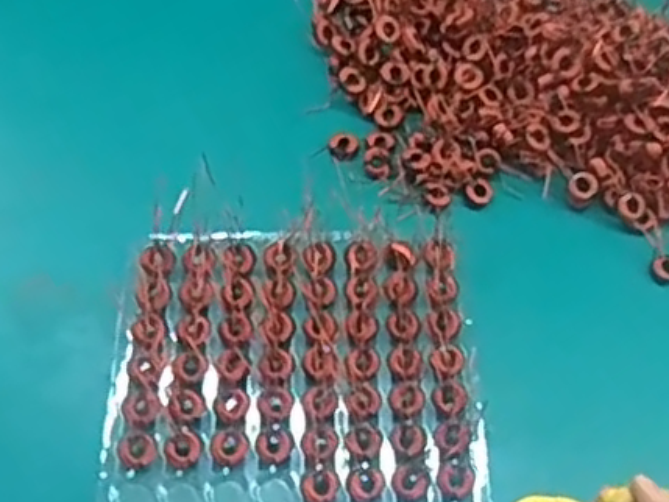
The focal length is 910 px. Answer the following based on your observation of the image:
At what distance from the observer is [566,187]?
0.819 m

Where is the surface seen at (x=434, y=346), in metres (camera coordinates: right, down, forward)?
(0.081, 0.078, 0.732)

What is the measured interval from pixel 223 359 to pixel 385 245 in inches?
6.55

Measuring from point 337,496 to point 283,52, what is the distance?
1.508ft

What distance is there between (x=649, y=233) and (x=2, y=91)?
24.77 inches

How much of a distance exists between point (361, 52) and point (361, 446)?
0.394 meters

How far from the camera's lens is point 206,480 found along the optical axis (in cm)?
68.6

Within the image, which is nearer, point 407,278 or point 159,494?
point 159,494

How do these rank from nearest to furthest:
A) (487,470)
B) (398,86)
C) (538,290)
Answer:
(487,470) → (538,290) → (398,86)

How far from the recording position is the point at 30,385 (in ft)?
2.450

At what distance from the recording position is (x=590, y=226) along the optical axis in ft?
2.649

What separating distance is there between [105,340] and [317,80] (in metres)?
0.325

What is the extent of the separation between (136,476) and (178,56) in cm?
44.3

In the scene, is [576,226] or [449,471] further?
[576,226]

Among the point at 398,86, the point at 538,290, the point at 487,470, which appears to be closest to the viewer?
the point at 487,470

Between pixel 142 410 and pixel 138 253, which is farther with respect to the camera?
pixel 138 253

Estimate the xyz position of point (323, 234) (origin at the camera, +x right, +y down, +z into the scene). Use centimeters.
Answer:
(-0.8, -1.4, 78.7)

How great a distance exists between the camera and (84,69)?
94.4 centimetres

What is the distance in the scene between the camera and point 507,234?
796 mm

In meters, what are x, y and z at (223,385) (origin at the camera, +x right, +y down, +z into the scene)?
(-0.086, 0.106, 0.726)

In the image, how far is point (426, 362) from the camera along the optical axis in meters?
0.725

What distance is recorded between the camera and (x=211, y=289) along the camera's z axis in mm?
775

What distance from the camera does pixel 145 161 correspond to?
0.878 meters
